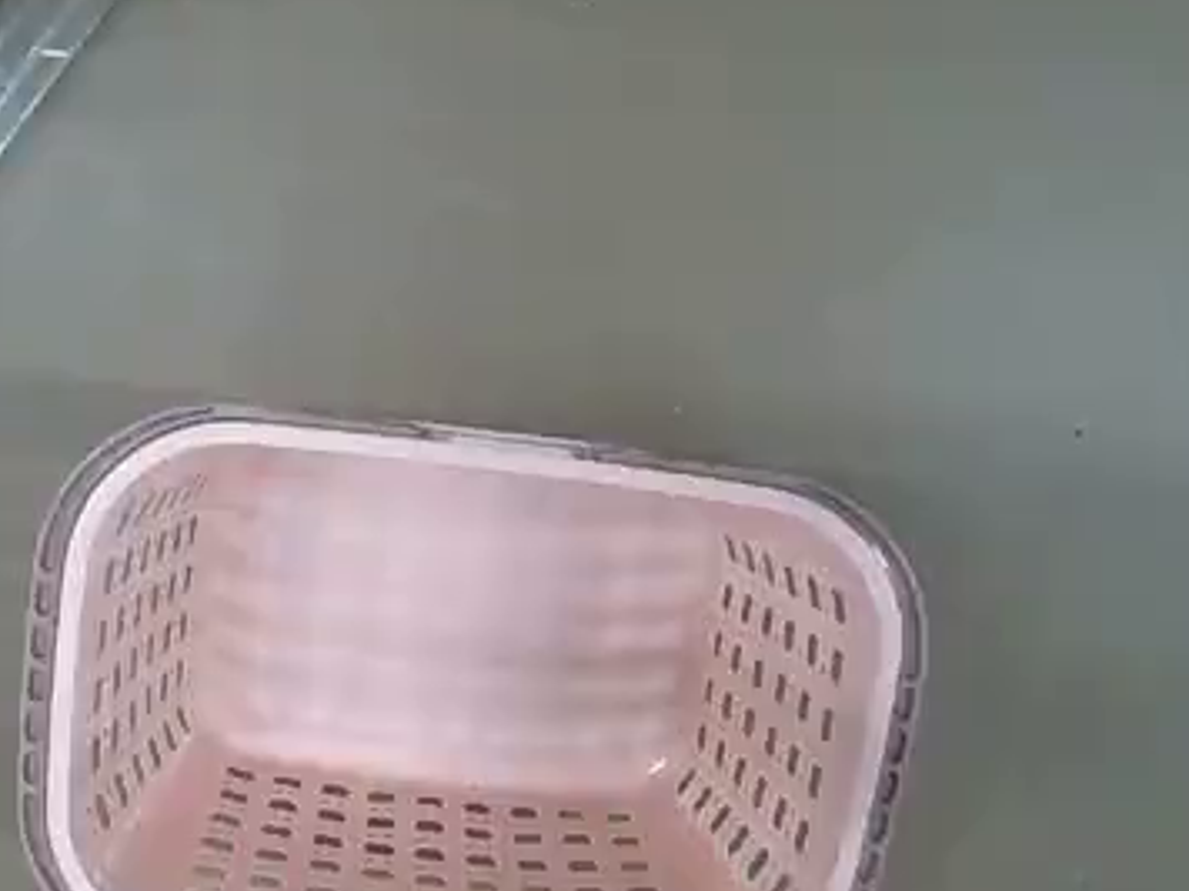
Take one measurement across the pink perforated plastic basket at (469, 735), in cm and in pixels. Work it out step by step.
Physical size ≈ 29.8 cm
Opposite edges: (25, 668), (903, 756)
Size in pixels = √((903 − 25)² + (756 − 668)²) = 882 px
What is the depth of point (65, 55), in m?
0.551
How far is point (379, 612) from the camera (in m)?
0.603
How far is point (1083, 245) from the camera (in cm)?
57.8
